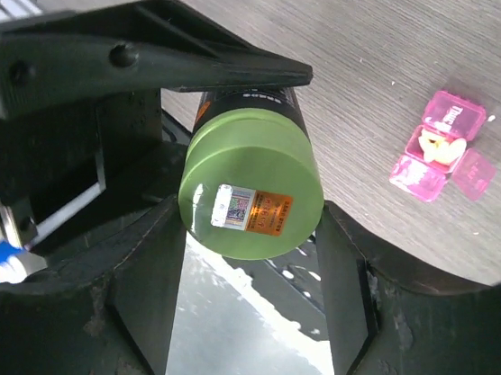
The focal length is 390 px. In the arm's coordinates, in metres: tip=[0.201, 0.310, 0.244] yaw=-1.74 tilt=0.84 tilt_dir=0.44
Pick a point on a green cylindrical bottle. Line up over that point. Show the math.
Green cylindrical bottle: at (250, 194)
Where the gripper would land: (249, 206)
Error right in the image ≈ 0.011 m
Error up in the image ≈ 0.010 m
Image right, in the arm's axes = (cos(yaw), sin(yaw)) = (cos(-1.74), sin(-1.74)) = (-0.168, -0.986)
Image up, in the arm's axes = (-sin(yaw), cos(yaw)) = (0.986, -0.168)
Move = error right × image right + error up × image up = 0.011 × (-0.168, -0.986) + 0.010 × (0.986, -0.168) = (0.008, -0.013) m
Target = tip + move = (0.201, 0.310) + (0.008, -0.013) = (0.209, 0.297) m
Length of the move = √(0.008² + (-0.013)²) = 0.015 m
Already lined up (within 0.02 m)? 0.015 < 0.02, so yes
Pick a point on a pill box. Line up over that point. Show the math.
Pill box: at (455, 116)
Where the gripper would land: (249, 206)
Error right in the image ≈ 0.045 m
Error up in the image ≈ 0.019 m
Image right, in the arm's axes = (cos(yaw), sin(yaw)) = (cos(-1.74), sin(-1.74)) = (-0.168, -0.986)
Image up, in the arm's axes = (-sin(yaw), cos(yaw)) = (0.986, -0.168)
Move = error right × image right + error up × image up = 0.045 × (-0.168, -0.986) + 0.019 × (0.986, -0.168) = (0.011, -0.048) m
Target = tip + move = (0.201, 0.310) + (0.011, -0.048) = (0.212, 0.262) m
Length of the move = √(0.011² + (-0.048)²) = 0.049 m
Already lined up (within 0.02 m)? 0.049 ≥ 0.02, so no
